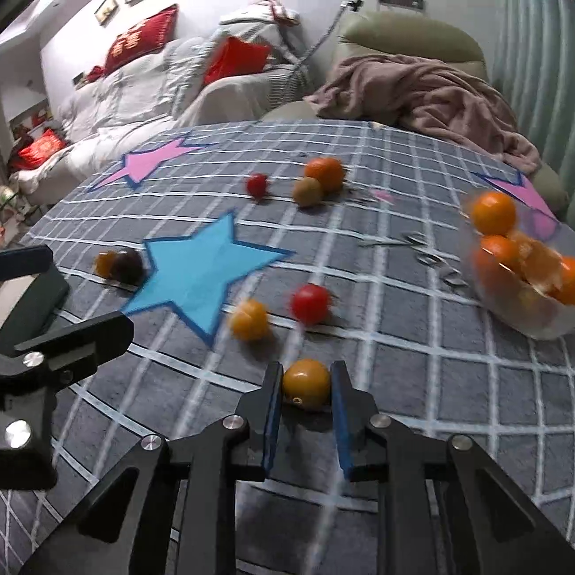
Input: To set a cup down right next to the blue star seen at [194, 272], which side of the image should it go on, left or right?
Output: left
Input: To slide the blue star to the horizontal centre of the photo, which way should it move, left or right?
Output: right
